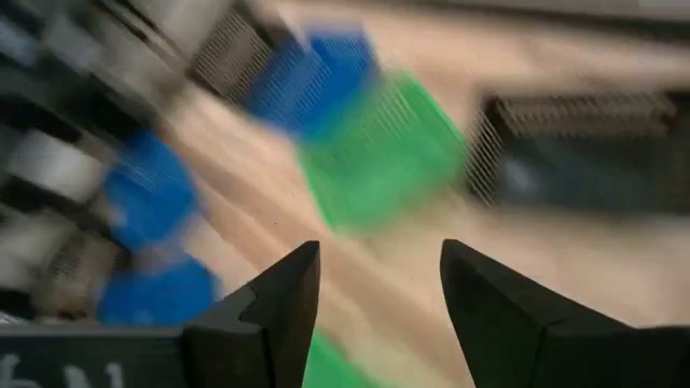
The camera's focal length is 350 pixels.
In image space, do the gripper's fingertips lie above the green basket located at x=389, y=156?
No.
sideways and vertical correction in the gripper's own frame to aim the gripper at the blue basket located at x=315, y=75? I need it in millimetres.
The sideways and vertical offset from the gripper's axis to the blue basket located at x=315, y=75 is 54 mm left and 44 mm up.
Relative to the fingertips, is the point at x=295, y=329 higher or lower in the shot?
In the shot, the point at x=295, y=329 appears lower than the fingertips.
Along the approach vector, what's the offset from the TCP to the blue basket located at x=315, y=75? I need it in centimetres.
Looks like 37.8 cm.
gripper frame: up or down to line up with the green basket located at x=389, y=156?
To aim directly at the green basket located at x=389, y=156, the end effector must shift, in its own frame, down.
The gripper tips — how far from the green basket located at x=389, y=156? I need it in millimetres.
About 272 mm from the green basket located at x=389, y=156.
